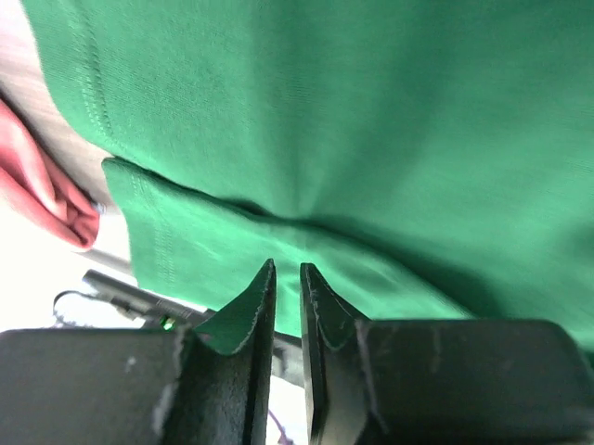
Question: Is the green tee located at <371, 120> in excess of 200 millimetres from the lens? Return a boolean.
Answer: false

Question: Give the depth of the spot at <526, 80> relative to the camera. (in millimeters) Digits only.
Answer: 80

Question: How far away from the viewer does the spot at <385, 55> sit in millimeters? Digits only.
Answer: 88

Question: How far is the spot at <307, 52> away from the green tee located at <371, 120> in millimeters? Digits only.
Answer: 26

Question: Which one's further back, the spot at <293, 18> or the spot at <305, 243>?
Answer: spot at <305, 243>

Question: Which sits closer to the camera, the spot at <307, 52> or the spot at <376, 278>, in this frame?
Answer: spot at <307, 52>

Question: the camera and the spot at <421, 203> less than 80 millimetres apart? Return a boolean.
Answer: false

